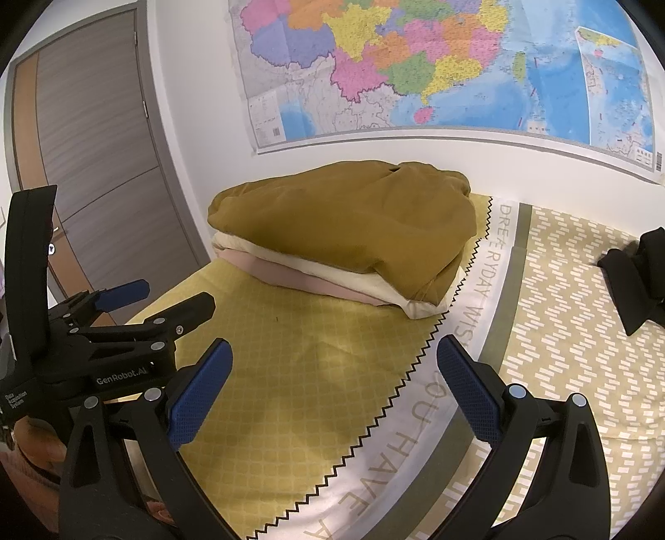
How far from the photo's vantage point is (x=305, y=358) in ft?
0.725

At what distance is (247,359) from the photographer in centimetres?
23.0

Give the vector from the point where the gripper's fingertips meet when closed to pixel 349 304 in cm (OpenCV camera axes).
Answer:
(1.4, 0.0, 13.8)

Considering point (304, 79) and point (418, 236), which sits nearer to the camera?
point (418, 236)

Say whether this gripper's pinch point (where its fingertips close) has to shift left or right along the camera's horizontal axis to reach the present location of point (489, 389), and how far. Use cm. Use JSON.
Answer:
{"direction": "right", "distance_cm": 4.9}

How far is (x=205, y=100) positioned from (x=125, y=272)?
3.044 feet

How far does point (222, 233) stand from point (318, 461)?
1.244 feet

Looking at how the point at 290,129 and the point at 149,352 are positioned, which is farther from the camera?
the point at 290,129

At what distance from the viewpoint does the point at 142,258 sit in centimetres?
107.4

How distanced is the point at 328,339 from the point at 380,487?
142mm

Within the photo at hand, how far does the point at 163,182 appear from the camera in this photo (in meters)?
1.088

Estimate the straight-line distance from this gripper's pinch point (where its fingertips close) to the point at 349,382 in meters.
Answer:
0.085

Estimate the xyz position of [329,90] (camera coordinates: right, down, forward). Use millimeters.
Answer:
(-11, -374, 439)

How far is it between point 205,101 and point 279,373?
102.4 cm

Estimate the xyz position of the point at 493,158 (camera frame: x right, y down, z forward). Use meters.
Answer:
(0.247, -0.173, 0.318)

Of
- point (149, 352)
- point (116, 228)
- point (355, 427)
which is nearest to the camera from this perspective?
point (149, 352)

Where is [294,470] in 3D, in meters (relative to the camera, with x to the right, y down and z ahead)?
(-0.029, 0.141, 0.138)

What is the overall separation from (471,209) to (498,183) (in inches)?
6.95

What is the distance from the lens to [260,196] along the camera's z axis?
337 mm

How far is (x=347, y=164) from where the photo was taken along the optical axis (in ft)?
1.147

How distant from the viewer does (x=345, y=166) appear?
13.62 inches

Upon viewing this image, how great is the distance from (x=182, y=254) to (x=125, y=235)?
374 millimetres

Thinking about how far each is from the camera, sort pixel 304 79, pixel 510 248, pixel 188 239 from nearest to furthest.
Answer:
pixel 510 248, pixel 304 79, pixel 188 239

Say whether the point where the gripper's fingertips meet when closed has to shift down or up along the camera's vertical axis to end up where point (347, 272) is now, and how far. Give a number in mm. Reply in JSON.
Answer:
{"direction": "up", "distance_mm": 34}

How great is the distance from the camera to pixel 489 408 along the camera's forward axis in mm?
60

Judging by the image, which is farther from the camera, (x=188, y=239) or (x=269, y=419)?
(x=188, y=239)

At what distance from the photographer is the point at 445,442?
13.5cm
